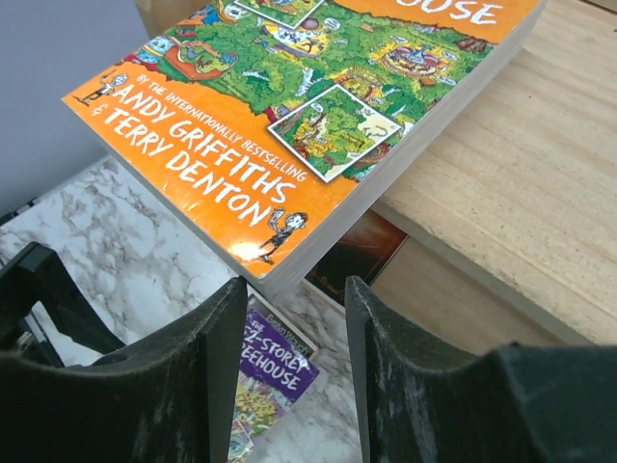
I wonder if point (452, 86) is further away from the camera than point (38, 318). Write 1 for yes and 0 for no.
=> 0
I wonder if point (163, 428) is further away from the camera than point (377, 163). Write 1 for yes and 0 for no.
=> 0
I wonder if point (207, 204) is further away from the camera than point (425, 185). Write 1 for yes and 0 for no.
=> 0
